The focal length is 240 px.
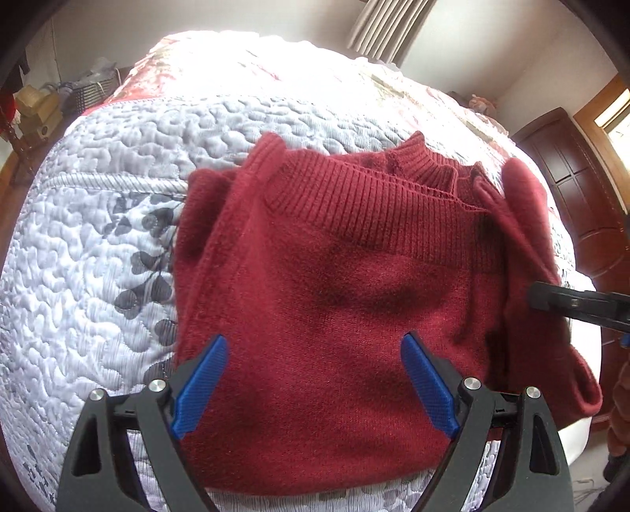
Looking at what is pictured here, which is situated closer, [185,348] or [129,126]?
[185,348]

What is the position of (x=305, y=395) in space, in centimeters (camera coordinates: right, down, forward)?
(-0.7, 9.2, 15.9)

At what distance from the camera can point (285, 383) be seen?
0.156 m

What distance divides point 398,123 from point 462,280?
69.8cm

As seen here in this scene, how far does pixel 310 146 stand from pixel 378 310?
16.9 centimetres

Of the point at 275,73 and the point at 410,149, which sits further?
the point at 275,73

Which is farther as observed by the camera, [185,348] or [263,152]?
[263,152]

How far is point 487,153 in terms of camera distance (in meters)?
0.781

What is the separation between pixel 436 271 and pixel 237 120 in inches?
9.99

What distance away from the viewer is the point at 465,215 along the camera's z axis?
215mm

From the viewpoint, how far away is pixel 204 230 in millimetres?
162

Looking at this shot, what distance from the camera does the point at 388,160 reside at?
0.220 m

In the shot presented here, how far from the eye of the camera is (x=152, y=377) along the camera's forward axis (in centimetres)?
13.7

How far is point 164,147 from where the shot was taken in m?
0.184

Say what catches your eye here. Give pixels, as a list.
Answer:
- quilted bed (98,236)

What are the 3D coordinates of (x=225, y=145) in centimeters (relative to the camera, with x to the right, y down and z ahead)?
(-8.9, -12.2, 20.6)

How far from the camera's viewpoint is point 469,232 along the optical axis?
213 mm

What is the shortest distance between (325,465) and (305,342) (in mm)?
105
